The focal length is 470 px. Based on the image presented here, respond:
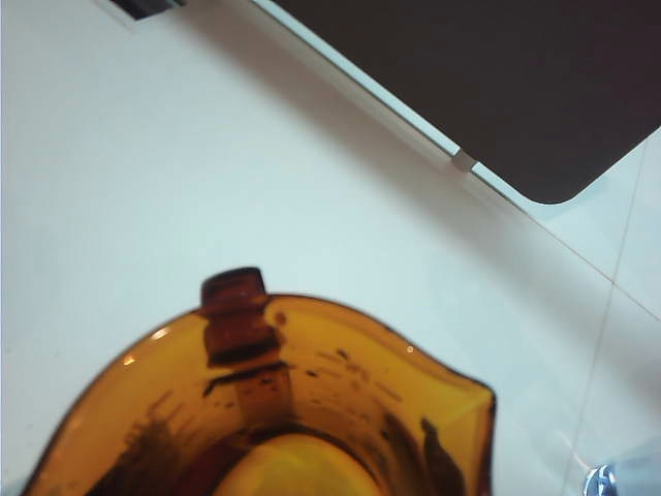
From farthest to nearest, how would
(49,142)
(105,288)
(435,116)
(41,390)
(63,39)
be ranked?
1. (435,116)
2. (63,39)
3. (49,142)
4. (105,288)
5. (41,390)

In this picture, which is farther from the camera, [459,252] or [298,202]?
[459,252]

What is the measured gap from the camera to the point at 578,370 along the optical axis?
40.7 cm

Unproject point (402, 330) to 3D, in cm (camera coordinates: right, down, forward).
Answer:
(5.1, 6.4, 36.1)

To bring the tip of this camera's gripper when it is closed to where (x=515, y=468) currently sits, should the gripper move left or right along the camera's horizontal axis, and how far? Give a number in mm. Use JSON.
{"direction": "right", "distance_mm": 135}

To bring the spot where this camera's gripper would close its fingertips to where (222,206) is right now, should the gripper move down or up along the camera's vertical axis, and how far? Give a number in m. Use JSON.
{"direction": "up", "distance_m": 0.068}

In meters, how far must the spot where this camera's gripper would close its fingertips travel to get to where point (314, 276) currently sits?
0.26

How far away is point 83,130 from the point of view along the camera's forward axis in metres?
0.35

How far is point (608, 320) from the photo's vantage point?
1.509 ft

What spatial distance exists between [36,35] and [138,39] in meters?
0.08

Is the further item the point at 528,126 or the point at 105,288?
the point at 528,126

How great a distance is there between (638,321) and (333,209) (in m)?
0.34

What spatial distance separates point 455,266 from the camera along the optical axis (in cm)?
42.1

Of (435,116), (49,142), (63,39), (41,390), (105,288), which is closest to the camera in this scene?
(41,390)

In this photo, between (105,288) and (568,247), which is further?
(568,247)

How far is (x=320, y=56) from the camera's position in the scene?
527mm

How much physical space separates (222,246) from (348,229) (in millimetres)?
109

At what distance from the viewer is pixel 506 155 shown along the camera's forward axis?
0.46 metres

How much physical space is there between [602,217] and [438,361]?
33.3cm

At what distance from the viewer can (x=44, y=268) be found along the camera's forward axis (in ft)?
0.94

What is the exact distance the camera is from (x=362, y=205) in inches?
16.51

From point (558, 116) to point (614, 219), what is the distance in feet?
0.72

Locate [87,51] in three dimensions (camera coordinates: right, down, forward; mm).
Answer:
(-211, -165, 399)

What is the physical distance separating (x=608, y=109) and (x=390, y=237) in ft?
0.68

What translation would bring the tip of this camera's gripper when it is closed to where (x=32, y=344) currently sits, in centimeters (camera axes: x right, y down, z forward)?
(-15.9, 1.7, 16.4)

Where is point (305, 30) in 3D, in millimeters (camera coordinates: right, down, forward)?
(-36, -249, 544)

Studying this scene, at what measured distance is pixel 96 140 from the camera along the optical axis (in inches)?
13.85
